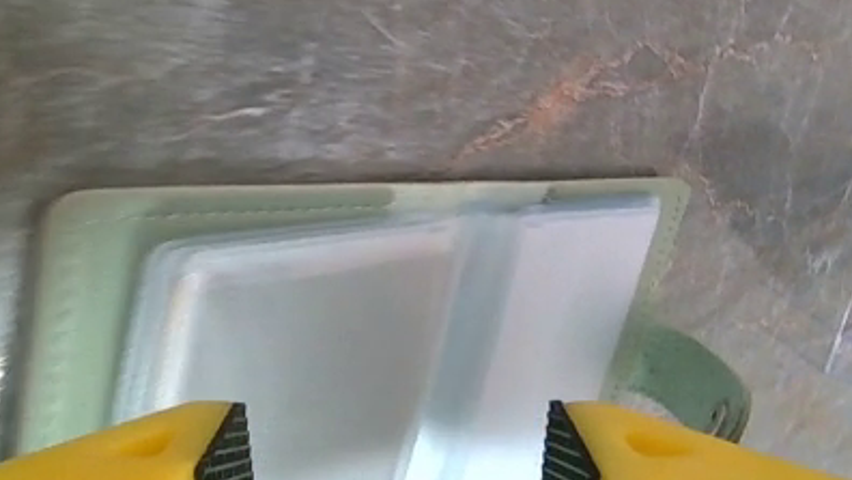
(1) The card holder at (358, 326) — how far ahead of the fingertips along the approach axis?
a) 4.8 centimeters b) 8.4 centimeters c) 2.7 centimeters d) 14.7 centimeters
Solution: a
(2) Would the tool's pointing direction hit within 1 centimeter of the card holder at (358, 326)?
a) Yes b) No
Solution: b
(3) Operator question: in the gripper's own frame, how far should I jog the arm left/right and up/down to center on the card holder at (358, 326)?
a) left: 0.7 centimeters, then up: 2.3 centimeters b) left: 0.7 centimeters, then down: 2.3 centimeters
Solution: b
